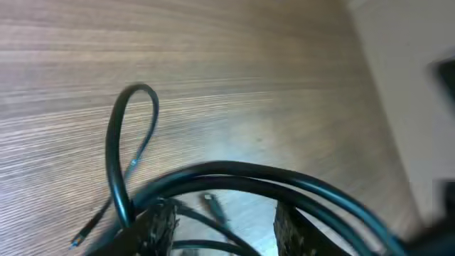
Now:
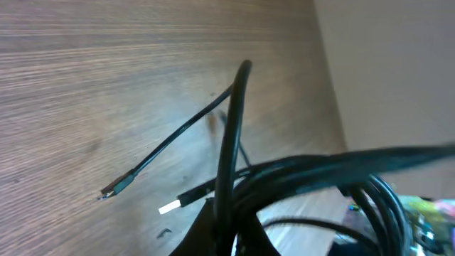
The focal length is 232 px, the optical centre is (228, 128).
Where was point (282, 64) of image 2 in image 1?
[327, 109]
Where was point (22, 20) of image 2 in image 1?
[114, 82]
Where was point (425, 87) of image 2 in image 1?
out of view
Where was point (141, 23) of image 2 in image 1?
[198, 79]
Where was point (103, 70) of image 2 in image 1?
[166, 119]
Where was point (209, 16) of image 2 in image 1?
[256, 70]
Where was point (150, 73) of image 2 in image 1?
[203, 120]
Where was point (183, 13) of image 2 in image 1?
[233, 69]
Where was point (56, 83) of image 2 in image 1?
[130, 129]
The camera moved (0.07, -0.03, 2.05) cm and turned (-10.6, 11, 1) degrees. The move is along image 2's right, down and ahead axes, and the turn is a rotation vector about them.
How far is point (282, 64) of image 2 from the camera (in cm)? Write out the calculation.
In image 1: (327, 109)
Lens distortion: small
With the camera's turn undone = (327, 109) rotated by (10.6, -11, -1) degrees = (279, 66)
Shift in x = 279 - 282 = -3 px, too small to triangulate
Estimated depth ~ 50.9 cm
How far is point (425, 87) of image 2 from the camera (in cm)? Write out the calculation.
In image 1: out of view, so can't triangulate
Estimated depth ~ 58.4 cm
